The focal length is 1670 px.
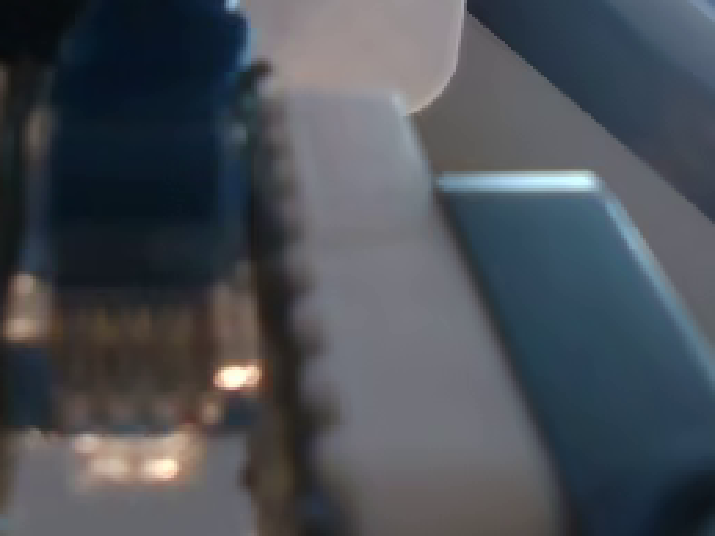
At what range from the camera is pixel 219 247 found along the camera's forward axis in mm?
109

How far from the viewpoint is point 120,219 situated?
0.111 m

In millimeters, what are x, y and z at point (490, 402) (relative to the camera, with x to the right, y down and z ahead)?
(6, 7, 85)

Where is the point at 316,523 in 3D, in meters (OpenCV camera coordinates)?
(-0.002, 0.012, 0.079)

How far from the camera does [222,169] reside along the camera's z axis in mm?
116

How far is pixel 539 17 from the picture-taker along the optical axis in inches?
79.07

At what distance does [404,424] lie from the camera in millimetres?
83

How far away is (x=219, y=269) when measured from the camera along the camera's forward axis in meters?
0.108

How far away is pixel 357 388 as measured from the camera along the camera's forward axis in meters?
0.085

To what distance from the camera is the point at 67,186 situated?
0.370 ft

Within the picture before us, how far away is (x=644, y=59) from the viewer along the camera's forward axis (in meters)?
2.001

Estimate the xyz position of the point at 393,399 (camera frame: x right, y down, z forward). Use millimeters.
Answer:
(2, 6, 85)
